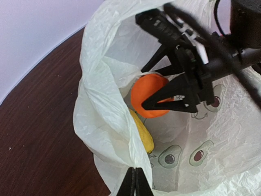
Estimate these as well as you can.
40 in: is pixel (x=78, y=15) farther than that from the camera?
No

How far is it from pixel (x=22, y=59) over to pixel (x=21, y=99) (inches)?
~6.3 in

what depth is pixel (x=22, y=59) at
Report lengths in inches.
~14.9 in

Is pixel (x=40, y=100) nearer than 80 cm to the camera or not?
Yes

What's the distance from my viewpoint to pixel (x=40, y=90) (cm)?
~37.0 cm

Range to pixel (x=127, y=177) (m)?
~0.076 m

